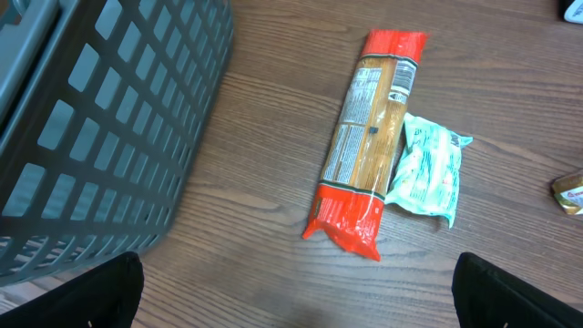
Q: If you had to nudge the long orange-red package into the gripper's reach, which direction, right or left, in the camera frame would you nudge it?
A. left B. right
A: A.
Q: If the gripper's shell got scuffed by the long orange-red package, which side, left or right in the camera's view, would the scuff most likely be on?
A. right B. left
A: A.
